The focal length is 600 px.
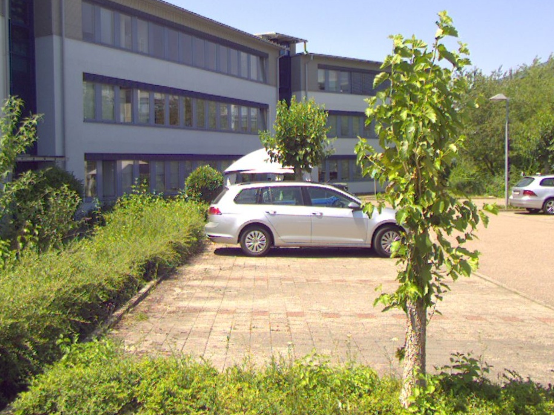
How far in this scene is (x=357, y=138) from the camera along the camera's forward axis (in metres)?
3.99

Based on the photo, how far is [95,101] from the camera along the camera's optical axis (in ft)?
81.0

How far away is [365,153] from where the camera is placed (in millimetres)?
3952

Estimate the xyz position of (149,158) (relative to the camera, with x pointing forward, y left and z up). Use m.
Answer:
(28.30, 6.20, 2.28)

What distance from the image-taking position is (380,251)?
145 inches

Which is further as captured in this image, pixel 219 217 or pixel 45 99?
pixel 45 99

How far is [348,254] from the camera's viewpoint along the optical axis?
38.5ft

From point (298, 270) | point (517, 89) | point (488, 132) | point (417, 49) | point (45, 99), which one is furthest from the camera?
point (488, 132)

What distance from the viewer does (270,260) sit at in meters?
10.8

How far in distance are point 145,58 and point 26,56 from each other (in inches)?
254

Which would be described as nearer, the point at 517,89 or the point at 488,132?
the point at 517,89

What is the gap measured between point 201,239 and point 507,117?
2708 cm

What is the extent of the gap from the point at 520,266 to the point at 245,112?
92.4 ft

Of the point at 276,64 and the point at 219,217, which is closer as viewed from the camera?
the point at 219,217

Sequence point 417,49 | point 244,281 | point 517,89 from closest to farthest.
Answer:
point 417,49 < point 244,281 < point 517,89

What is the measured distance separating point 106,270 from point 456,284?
15.8 feet

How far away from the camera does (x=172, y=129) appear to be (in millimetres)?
29646

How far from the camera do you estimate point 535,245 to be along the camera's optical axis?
12904 millimetres

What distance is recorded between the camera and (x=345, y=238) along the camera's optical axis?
12.0m

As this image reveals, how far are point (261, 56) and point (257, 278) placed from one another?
31.9 meters

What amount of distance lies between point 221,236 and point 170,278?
357 centimetres

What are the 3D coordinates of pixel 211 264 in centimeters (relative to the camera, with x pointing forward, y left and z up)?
(1018, 113, -93)

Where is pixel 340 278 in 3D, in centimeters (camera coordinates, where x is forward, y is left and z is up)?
(898, -91, -99)
